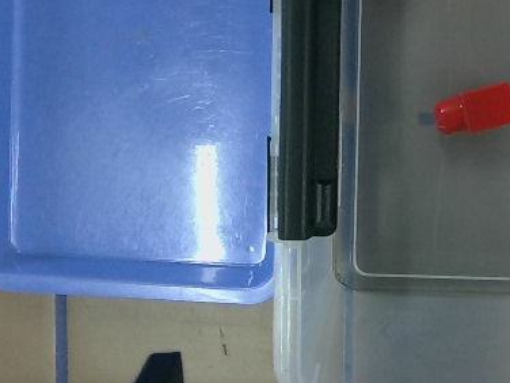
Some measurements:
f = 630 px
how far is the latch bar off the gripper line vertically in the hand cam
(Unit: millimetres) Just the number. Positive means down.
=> -69
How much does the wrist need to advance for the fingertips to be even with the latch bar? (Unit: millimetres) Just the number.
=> 184
